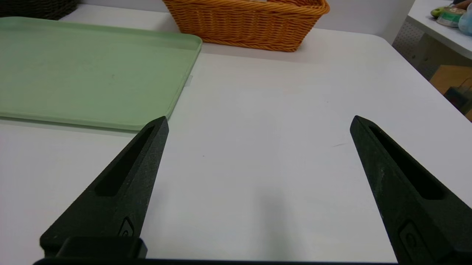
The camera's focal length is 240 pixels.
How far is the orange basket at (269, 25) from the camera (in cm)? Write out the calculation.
Physical size ~ 23.9 cm
Opposite edges: (178, 25), (313, 25)
Apparent size = 313 - 178 = 135 px
Depth = focal length * physical size / apparent size = 240 * 23.9 / 135 = 42.5 cm
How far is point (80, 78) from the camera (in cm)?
32.6
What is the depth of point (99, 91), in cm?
30.8
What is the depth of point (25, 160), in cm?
22.3
